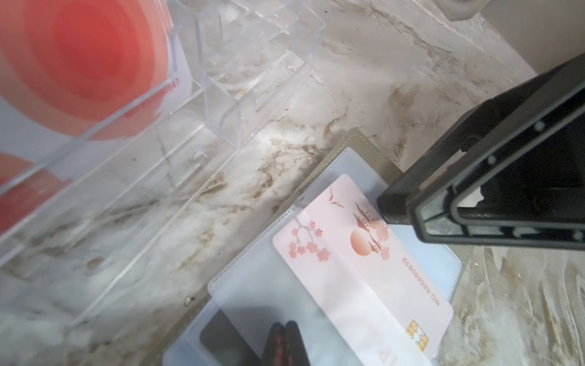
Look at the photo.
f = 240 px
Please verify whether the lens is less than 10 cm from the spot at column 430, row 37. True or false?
False
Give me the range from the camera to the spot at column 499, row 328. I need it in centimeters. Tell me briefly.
Maybe 14.5 cm.
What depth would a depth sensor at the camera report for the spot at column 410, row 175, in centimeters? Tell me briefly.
Depth: 13.1 cm.
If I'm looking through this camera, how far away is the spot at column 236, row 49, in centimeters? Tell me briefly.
Its depth is about 16.9 cm.
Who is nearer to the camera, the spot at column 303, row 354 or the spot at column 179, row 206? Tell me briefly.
The spot at column 303, row 354, by the look of it.
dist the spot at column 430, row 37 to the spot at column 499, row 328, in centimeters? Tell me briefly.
Around 28.3 cm, point to point.
